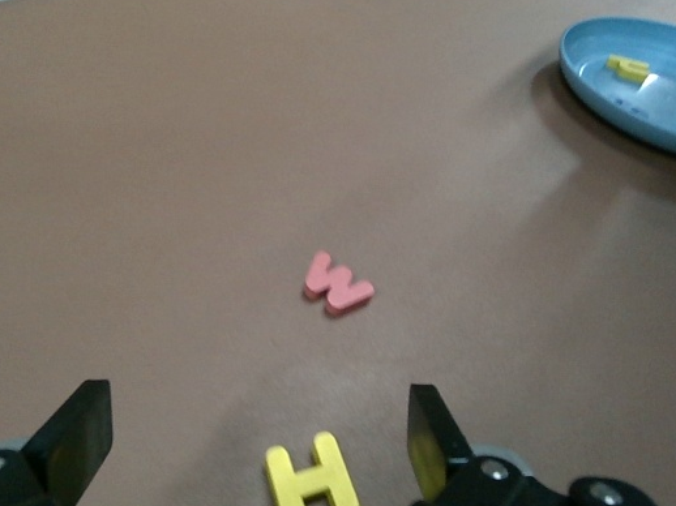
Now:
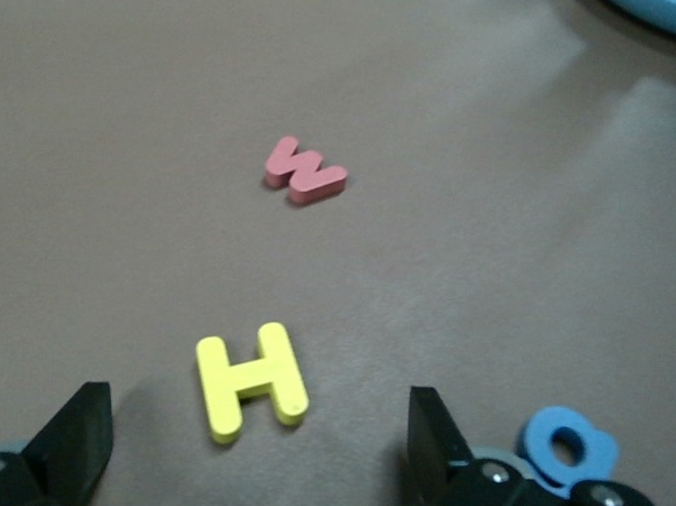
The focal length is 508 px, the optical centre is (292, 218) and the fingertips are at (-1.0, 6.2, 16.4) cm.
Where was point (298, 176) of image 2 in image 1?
[333, 291]
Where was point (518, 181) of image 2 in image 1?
[520, 293]
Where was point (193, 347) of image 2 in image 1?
[263, 456]
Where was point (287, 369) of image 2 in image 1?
[340, 475]
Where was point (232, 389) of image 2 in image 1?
[298, 493]
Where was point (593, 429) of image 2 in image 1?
out of view
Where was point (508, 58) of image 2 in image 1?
[502, 164]
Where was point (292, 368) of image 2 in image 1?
[344, 474]
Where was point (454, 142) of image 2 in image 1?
[464, 255]
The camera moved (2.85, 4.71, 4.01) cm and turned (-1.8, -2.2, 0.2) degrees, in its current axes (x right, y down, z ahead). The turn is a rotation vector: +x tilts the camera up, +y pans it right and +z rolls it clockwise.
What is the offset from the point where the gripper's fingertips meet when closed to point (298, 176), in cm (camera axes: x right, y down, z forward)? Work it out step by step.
Match in image 1: (333, 291)
Lens distortion: small
With the camera's turn undone = (333, 291) rotated by (1.8, 2.2, -0.2) degrees = (353, 275)
Disparity in y = 275 - 176 = 99 px
Pixels from centre = 275 - 218 = 57 px
Depth = (focal length * move down - pixels from centre * move ahead) / disparity = (508 * 4.71 - 57 * 4.01) / 99 = (2392.68 - 228.57) / 99 = 2164.11 / 99 = 21.9 cm
Right of the camera = (x - centre x) * depth / focal length = (298 - 292) * 21.9 / 508 = 0.3 cm
Down from the camera = (y - centre y) * depth / focal length = (176 - 218) * 21.9 / 508 = -1.8 cm
Offset = (right, down, depth) - fingertips = (0.3, -1.8, 21.9) - (-1.0, 6.2, 16.4) = (1.3, -8.0, 5.5) cm
Is that point where the fingertips would close? no
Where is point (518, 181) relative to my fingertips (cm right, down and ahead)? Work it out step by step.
Match in image 1: (520, 293)
Lens distortion: small
With the camera's turn undone = (520, 293) rotated by (1.8, 2.2, -0.2) degrees = (543, 277)
Disparity in y = 277 - 181 = 96 px
Pixels from centre = 277 - 218 = 59 px
Depth = (focal length * move down - pixels from centre * move ahead) / disparity = (508 * 4.71 - 59 * 4.01) / 96 = (2392.68 - 236.59) / 96 = 2156.09 / 96 = 22.5 cm
Right of the camera = (x - centre x) * depth / focal length = (518 - 292) * 22.5 / 508 = 10.0 cm
Down from the camera = (y - centre y) * depth / focal length = (181 - 218) * 22.5 / 508 = -1.6 cm
Offset = (right, down, depth) - fingertips = (10.0, -1.6, 22.5) - (-1.0, 6.2, 16.4) = (11.0, -7.8, 6.1) cm
Is that point where the fingertips would close? no
